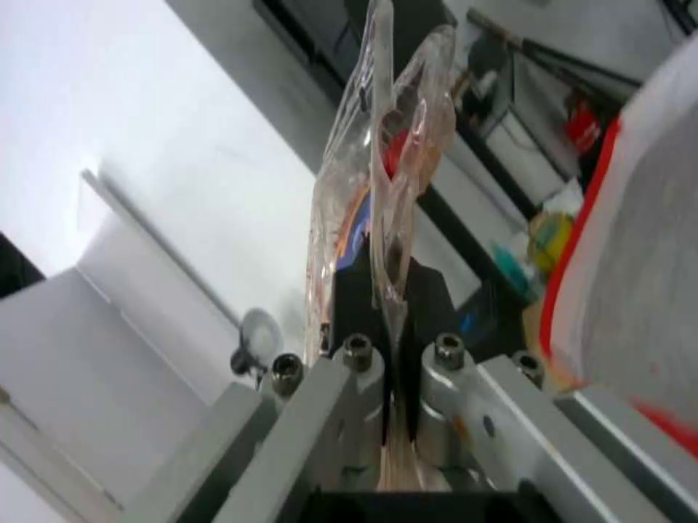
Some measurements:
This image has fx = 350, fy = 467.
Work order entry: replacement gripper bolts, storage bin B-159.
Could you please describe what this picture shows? A metal gripper holds a crumpled piece of clear plastic above a cluttered work area, with white surfaces on the left and a pale, red-edged item on the right.
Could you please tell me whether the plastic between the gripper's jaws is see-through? Yes, the plastic is see-through.
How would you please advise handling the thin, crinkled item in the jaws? Keep a gentle but steady grip and move it slowly, so that it doesn't tear or snag.
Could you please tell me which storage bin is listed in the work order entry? The storage bin listed is B-159.
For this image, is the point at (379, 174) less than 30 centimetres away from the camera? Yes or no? Yes.
